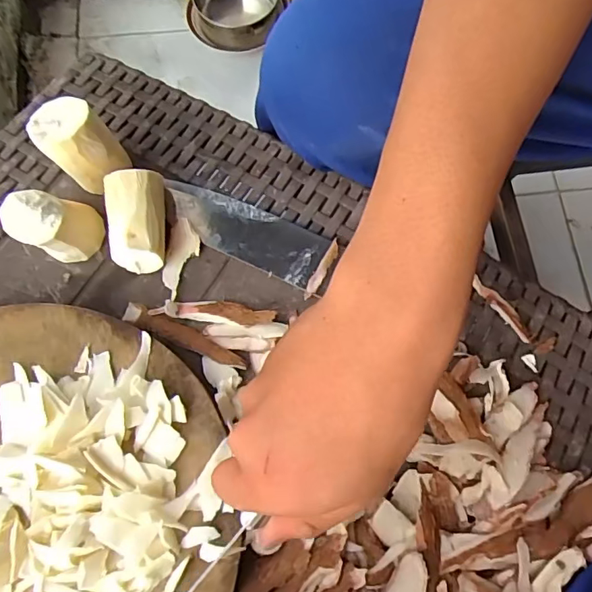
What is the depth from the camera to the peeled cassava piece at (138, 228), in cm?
30.5
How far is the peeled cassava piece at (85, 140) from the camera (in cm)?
30.6
